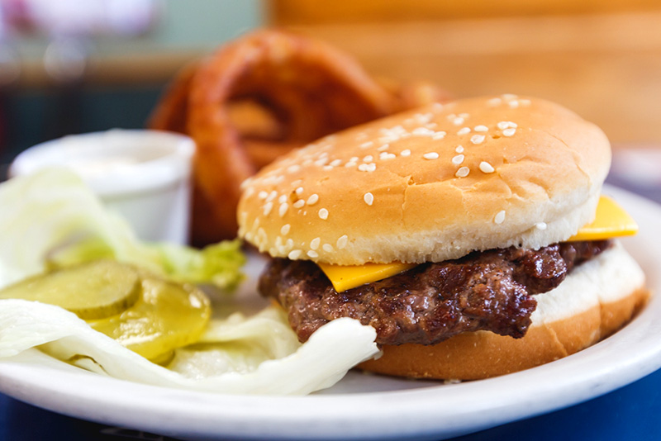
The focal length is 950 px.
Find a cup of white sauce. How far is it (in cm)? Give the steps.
Pixel: (128, 175)
Endpoints: (30, 147), (189, 198)
Size in the image = √((189 − 30)² + (198 − 147)²) = 167 px
Actual size ≈ 6.8 cm
Distance = focal length × actual size ÷ size in the image = 950 × 6.8 ÷ 167 = 38.7 cm
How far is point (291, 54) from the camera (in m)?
0.406
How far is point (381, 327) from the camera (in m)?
0.249
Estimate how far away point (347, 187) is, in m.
0.262
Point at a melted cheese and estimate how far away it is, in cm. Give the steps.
Pixel: (592, 230)
Endpoints: (331, 280), (631, 218)
Size in the image = √((631 − 331)² + (280 − 218)²) = 306 px
Actual size ≈ 8.4 cm
Distance = focal length × actual size ÷ size in the image = 950 × 8.4 ÷ 306 = 26.1 cm
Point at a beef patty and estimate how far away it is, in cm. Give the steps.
Pixel: (430, 292)
Endpoints: (263, 295), (608, 245)
Size in the image = √((608 − 263)² + (295 − 245)²) = 349 px
Actual size ≈ 9.2 cm
Distance = focal length × actual size ÷ size in the image = 950 × 9.2 ÷ 349 = 25.0 cm
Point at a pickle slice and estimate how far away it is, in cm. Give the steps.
Pixel: (159, 318)
Endpoints: (96, 329), (208, 302)
Size in the image = √((208 − 96)² + (329 − 302)²) = 115 px
Actual size ≈ 3.4 cm
Distance = focal length × actual size ÷ size in the image = 950 × 3.4 ÷ 115 = 28.1 cm
